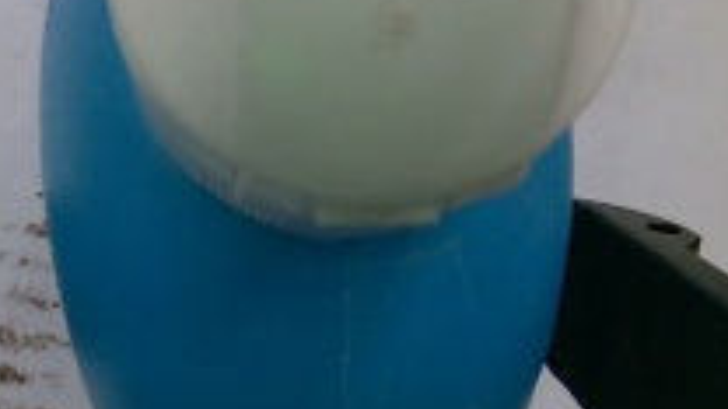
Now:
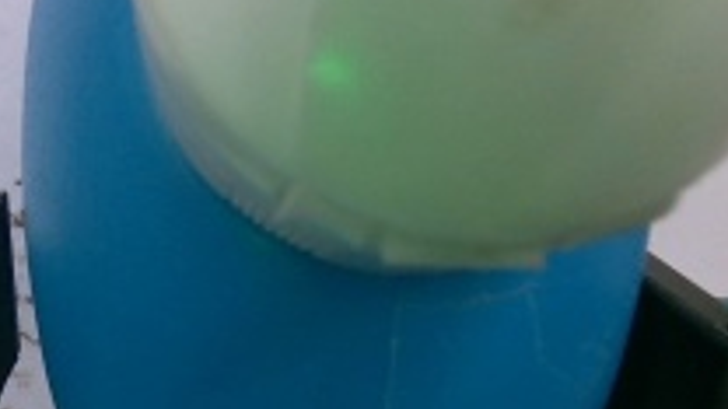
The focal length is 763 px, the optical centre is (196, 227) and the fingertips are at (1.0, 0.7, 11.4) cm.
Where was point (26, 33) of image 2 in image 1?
[39, 54]
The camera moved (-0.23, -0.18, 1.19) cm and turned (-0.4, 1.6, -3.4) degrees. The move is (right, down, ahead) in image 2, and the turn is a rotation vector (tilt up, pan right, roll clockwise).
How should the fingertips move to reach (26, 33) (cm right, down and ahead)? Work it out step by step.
Match in image 1: (39, 54)
Lens distortion: small
With the camera's turn undone = (39, 54) rotated by (0.4, -1.6, 3.4) degrees = (27, 38)
Parallax in y = 38 - 33 = 5 px, too small to triangulate
Depth by eye ~ 22.8 cm
Right of the camera = (x - centre x) * depth / focal length = (26 - 196) * 22.8 / 763 = -5.1 cm
Down from the camera = (y - centre y) * depth / focal length = (33 - 227) * 22.8 / 763 = -5.8 cm
Offset = (right, down, depth) - fingertips = (-5.1, -5.8, 22.8) - (1.0, 0.7, 11.4) = (-6.1, -6.5, 11.4) cm
Between the fingers? no
